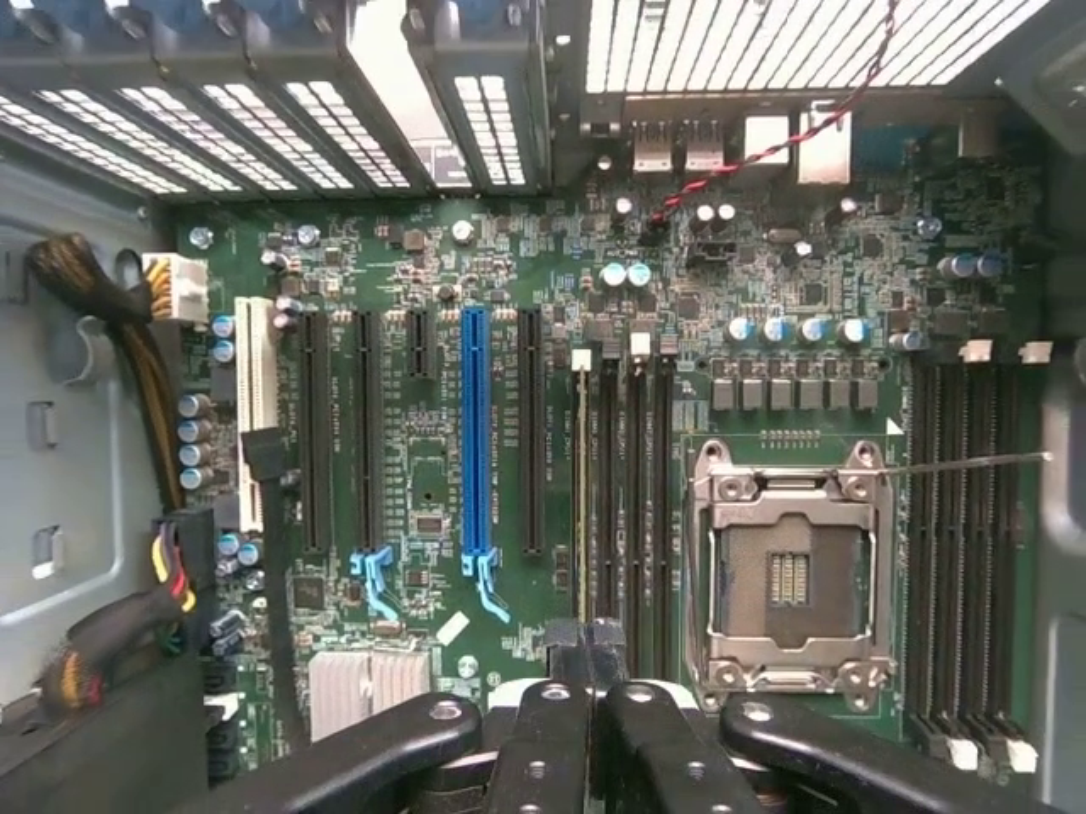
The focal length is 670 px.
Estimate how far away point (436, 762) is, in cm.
9.1
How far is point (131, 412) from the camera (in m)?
0.239
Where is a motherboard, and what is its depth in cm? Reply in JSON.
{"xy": [570, 407], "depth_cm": 24.9}
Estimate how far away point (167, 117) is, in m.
0.173
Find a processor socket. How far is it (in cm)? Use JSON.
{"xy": [789, 551], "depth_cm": 24.7}
